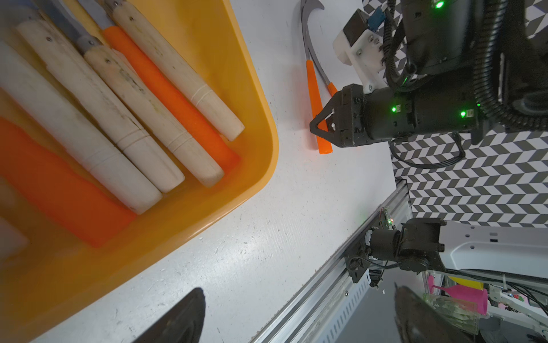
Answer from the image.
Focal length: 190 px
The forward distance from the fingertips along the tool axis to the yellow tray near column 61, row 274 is 2.9 centimeters.
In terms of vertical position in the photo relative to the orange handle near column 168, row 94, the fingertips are further down.
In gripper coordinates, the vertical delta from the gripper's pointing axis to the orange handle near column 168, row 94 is 7.4 centimeters up.
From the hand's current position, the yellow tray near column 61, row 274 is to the left.
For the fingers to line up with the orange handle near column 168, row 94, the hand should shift 10.4 centimeters left.
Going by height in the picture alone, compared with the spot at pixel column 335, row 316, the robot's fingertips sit higher.
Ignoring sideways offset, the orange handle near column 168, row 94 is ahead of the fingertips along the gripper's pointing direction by 12.3 centimeters.
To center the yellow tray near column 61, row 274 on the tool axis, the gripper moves 15.5 centimeters left and 2.6 centimeters down.
